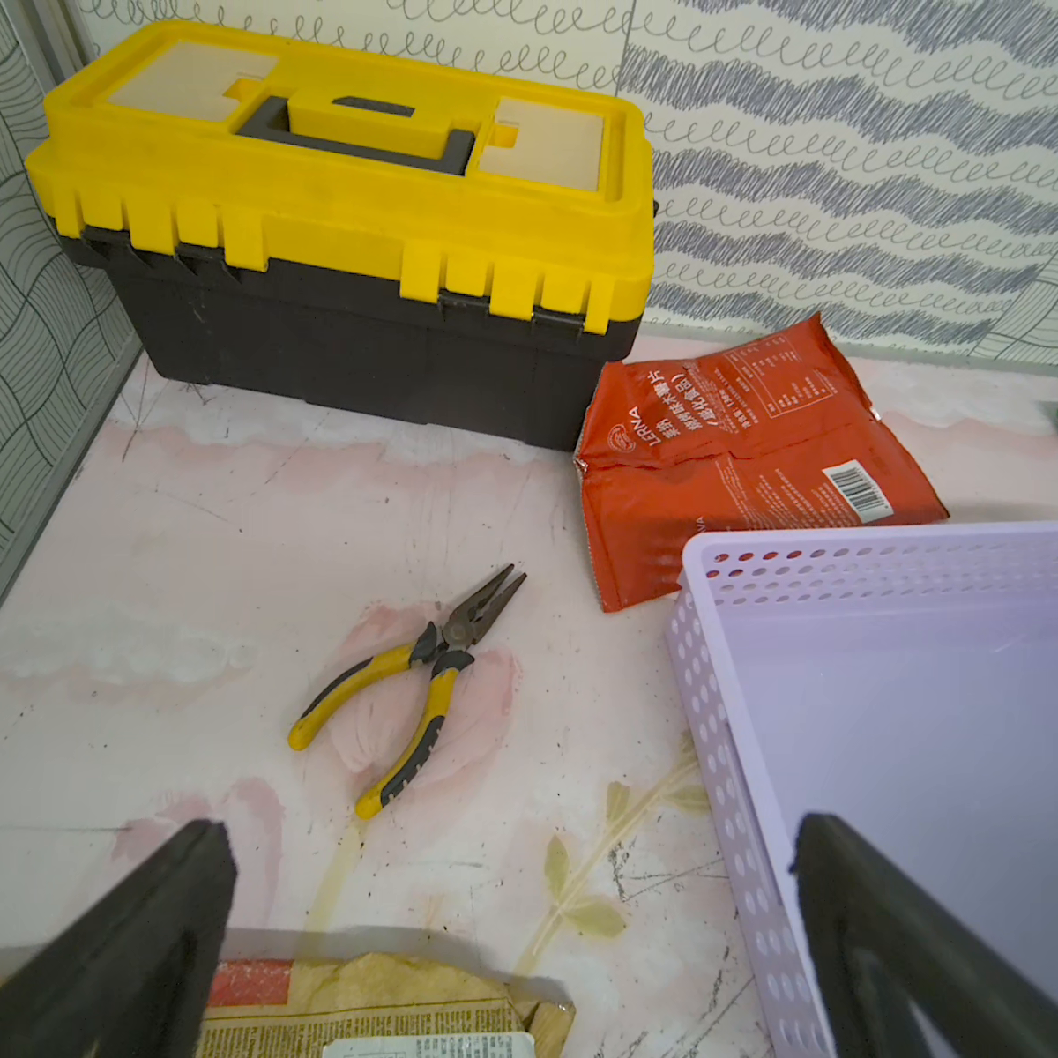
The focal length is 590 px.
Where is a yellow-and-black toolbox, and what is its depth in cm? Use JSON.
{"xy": [368, 233], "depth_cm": 32.4}
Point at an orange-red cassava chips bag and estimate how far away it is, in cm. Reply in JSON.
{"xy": [738, 438], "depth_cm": 46.6}
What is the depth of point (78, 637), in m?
0.34
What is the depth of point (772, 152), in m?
0.47
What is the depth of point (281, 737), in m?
0.32
